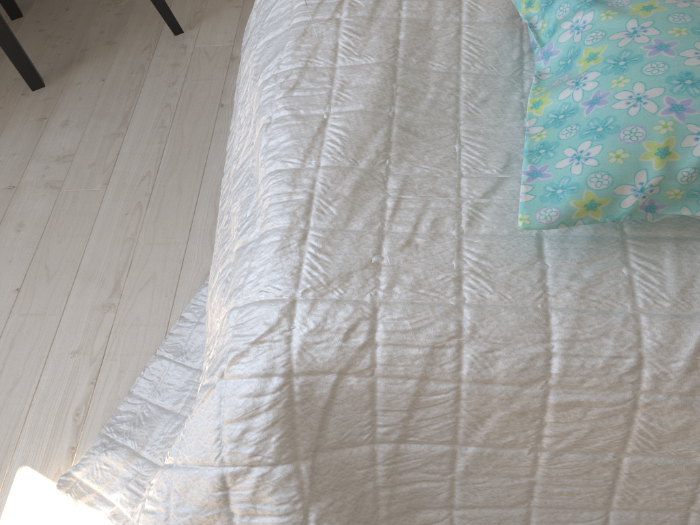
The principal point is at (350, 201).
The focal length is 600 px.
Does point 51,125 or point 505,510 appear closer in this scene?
point 505,510

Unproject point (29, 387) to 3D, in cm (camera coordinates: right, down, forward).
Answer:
(-59, 34, 112)

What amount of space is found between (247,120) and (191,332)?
465mm

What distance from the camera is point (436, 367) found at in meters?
0.57

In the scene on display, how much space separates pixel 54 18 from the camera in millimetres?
1819

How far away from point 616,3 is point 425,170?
27 centimetres

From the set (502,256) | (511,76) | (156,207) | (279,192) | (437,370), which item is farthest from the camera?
(156,207)

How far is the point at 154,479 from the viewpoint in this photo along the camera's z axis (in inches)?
26.8

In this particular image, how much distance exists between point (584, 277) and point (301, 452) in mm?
324

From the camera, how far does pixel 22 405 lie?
110 cm

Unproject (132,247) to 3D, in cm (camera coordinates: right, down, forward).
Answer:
(-46, 10, 128)

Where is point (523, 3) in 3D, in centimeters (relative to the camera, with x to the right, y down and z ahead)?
(21, -24, 73)

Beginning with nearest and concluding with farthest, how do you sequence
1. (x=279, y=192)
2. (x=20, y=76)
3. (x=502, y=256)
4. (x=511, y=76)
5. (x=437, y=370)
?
1. (x=437, y=370)
2. (x=502, y=256)
3. (x=279, y=192)
4. (x=511, y=76)
5. (x=20, y=76)

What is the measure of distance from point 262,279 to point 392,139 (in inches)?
8.8

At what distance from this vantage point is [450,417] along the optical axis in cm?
59

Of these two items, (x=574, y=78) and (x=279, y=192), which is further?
(x=279, y=192)

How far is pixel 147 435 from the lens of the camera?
102cm

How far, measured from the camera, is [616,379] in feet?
1.81

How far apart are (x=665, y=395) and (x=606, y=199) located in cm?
19

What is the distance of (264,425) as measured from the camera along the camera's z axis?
1.91 feet

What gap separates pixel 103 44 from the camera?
5.64 feet

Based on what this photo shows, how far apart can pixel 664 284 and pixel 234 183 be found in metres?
0.55
